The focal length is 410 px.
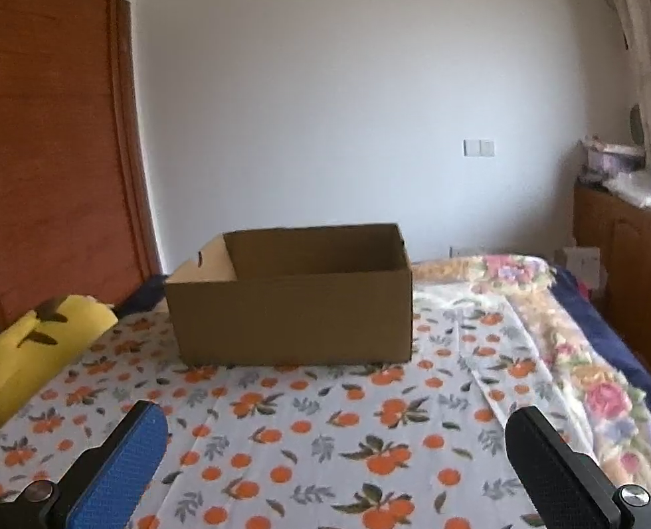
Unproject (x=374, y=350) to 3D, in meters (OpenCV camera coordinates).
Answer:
(0.058, 0.102, 0.473)

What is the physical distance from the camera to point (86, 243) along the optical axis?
1060 mm

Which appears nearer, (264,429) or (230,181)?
(264,429)

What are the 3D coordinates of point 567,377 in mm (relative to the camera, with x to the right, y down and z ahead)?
(529, 242, 756)

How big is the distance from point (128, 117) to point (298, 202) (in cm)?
113.2

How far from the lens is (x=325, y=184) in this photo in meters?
2.175

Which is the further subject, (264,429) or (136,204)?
(136,204)

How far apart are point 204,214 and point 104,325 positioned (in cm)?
163.6

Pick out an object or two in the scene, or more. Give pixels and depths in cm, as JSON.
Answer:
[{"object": "flowered blanket", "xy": [608, 399], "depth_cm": 66.1}, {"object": "cloth", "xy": [315, 479], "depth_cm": 31.3}]

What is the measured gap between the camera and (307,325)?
0.468m

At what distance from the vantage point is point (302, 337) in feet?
1.557

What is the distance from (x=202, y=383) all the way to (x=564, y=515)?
1.496ft

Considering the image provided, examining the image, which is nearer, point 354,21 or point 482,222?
point 354,21

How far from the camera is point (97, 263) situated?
3.657 ft

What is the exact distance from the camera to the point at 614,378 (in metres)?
0.714

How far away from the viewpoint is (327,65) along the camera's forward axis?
1.959 meters

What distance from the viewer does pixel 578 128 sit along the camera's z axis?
1856 millimetres

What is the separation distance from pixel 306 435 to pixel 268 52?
208.0 centimetres
